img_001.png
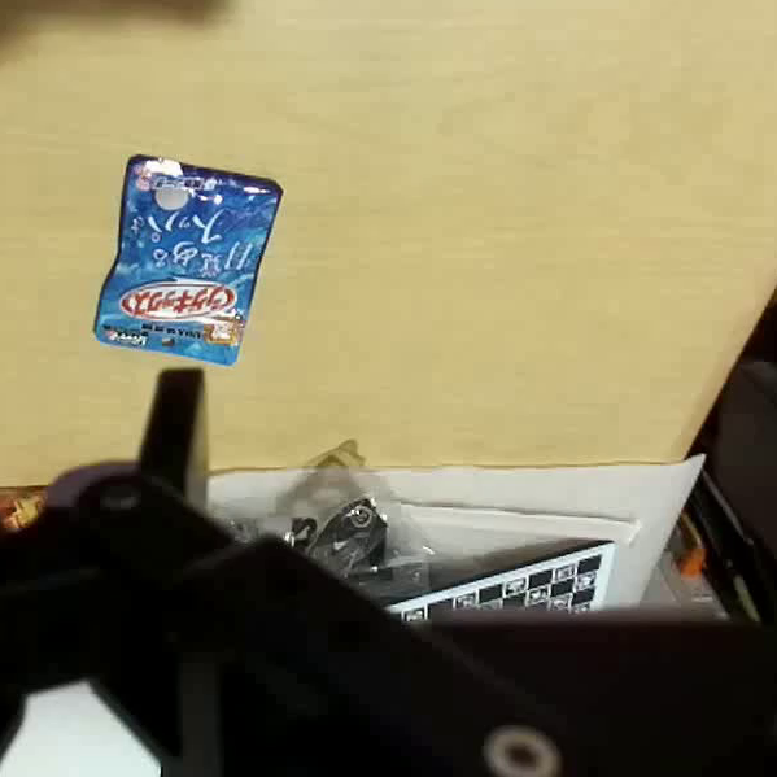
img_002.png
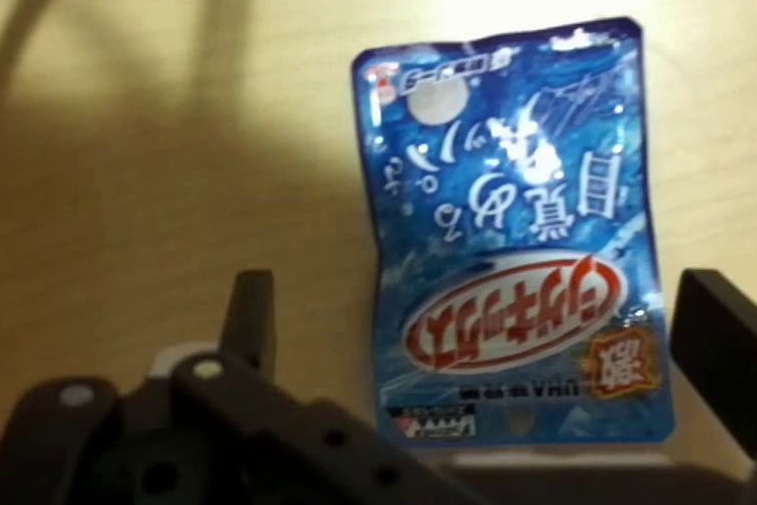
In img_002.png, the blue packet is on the right.
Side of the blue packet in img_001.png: left.
